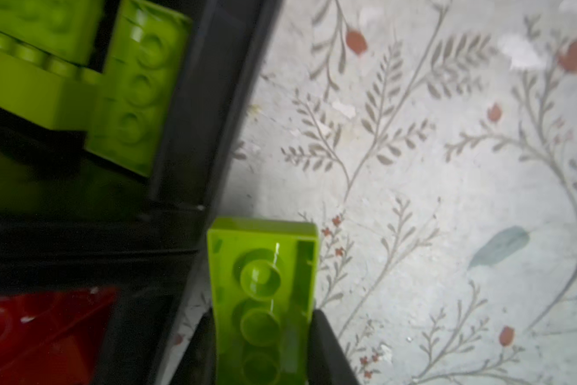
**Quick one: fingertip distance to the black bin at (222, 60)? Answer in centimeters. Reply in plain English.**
Straight-line range from the fingertips to the black bin at (222, 60): 8.2 centimeters.

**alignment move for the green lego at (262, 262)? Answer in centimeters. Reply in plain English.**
In the wrist camera view, aligning the jaws with the green lego at (262, 262) takes a move of 0.1 centimeters right and 2.5 centimeters up.

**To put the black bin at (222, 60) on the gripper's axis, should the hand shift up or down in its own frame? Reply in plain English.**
To aim directly at the black bin at (222, 60), the end effector must shift, in its own frame, up.

